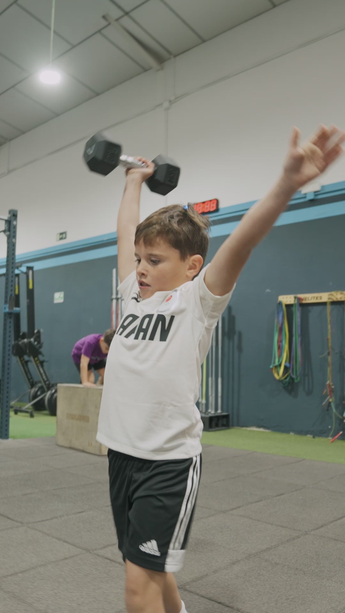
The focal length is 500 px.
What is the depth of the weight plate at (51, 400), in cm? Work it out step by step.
Edges: (54, 385), (53, 416)
Real span ≈ 37.0 cm
Span in pixels = √((54 − 53)² + (416 − 385)²) = 31 px
Distance from the camera = focal length × real span / span in pixels = 500 × 37.0 / 31 = 596.8 cm
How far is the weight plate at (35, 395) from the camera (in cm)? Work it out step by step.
Edges: (37, 382), (37, 411)
Real span ≈ 37.4 cm
Span in pixels = 411 − 382 = 29 px
Distance from the camera = focal length × real span / span in pixels = 500 × 37.4 / 29 = 644.8 cm
